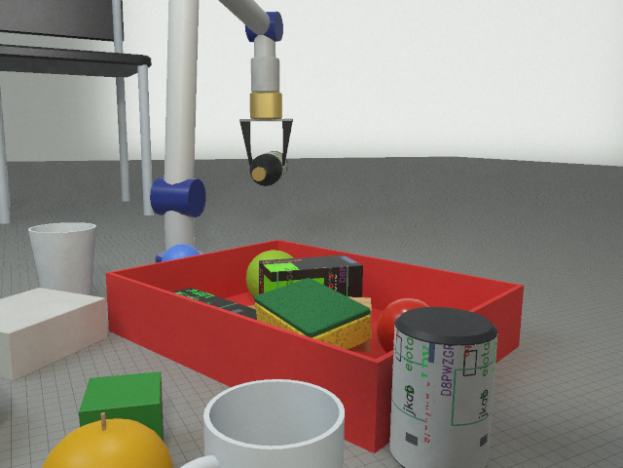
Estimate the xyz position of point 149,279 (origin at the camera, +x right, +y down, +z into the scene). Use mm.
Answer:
(-211, 59, 717)

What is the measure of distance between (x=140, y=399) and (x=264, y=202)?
1.61 m

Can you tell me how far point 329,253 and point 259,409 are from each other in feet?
1.60

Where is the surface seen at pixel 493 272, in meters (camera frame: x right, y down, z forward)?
(0.331, 0.070, 1.007)

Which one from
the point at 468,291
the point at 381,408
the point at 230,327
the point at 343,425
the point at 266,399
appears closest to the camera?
the point at 343,425

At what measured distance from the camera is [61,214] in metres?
1.66

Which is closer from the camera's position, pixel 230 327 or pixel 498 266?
pixel 230 327

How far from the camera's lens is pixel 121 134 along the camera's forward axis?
6.337ft

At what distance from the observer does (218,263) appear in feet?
2.63

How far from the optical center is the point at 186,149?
3.044 ft

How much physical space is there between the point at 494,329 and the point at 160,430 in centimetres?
25.2

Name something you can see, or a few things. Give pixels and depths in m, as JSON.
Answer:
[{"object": "bottle", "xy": [268, 168], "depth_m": 1.271}, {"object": "can", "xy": [442, 388], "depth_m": 0.379}]

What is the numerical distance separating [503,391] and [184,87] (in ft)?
2.23

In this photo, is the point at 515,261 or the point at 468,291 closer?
the point at 468,291

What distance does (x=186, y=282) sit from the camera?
0.76m

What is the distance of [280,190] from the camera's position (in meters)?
2.41

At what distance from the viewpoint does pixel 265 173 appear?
3.972ft

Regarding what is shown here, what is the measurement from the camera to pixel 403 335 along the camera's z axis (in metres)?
0.39
